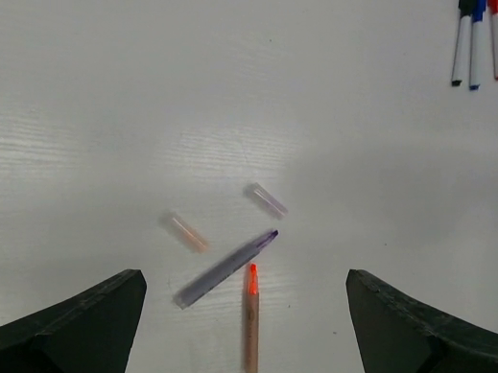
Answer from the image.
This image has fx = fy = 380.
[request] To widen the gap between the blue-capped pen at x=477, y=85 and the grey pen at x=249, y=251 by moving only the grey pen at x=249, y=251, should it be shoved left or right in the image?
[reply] left
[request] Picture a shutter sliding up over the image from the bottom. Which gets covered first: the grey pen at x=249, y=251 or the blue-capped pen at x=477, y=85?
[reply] the grey pen
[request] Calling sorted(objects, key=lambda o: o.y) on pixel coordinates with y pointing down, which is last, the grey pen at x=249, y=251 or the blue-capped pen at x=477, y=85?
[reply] the grey pen
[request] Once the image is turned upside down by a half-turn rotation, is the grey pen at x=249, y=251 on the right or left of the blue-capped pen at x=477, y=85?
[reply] right
